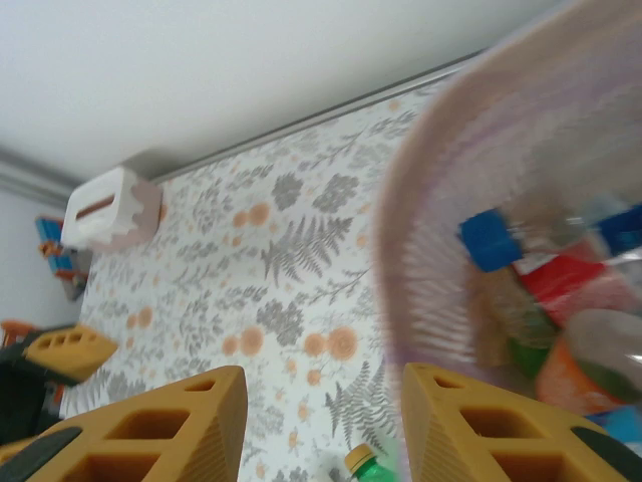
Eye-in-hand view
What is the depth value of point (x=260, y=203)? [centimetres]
63.2 centimetres
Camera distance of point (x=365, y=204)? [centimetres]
52.3 centimetres
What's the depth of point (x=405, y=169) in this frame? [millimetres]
163 millimetres
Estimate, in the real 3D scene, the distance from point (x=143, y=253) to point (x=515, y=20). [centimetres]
71.8 centimetres
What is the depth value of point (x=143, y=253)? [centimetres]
76.7 centimetres
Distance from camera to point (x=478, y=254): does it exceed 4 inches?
yes
